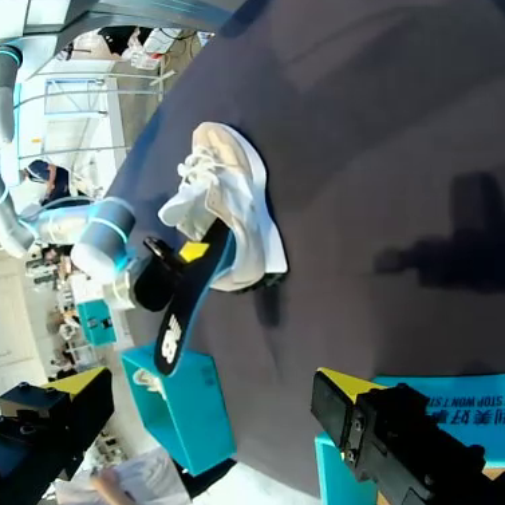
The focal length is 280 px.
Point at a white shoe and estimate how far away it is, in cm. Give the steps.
Location: (223, 185)
Endpoints: (162, 220), (264, 196)
Size in pixels = sqrt((264 - 162)^2 + (220 - 196)^2) = 105 px
Real size ≈ 15.3 cm
Depth = focal length * real size / size in pixels = 280 * 15.3 / 105 = 40.8 cm
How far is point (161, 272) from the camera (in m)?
0.461
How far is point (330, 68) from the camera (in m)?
0.279
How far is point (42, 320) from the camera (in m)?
6.174
